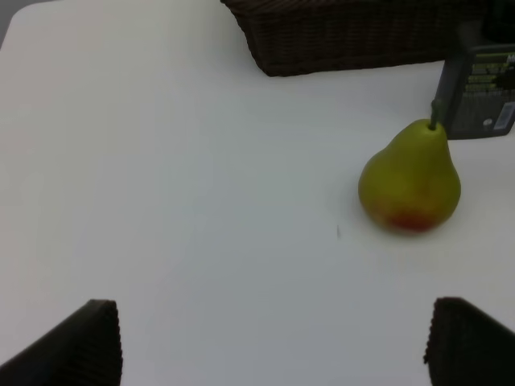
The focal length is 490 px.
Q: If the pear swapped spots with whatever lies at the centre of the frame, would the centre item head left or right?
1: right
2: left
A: 1: right
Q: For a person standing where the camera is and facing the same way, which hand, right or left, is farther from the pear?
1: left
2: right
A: 1: left
